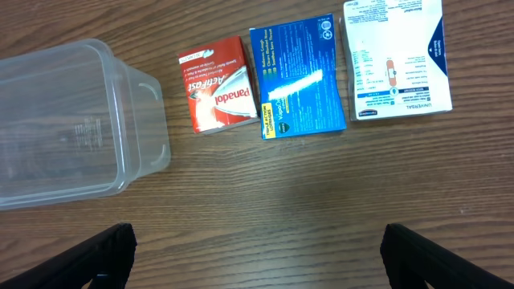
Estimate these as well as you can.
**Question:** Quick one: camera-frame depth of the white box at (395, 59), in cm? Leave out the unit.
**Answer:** 22.8

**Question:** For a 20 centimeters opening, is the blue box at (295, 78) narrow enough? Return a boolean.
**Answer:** true

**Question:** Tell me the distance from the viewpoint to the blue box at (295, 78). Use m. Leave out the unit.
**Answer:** 0.251

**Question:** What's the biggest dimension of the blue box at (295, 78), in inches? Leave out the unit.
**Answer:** 4.4

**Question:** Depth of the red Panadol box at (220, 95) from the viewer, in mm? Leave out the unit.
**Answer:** 268

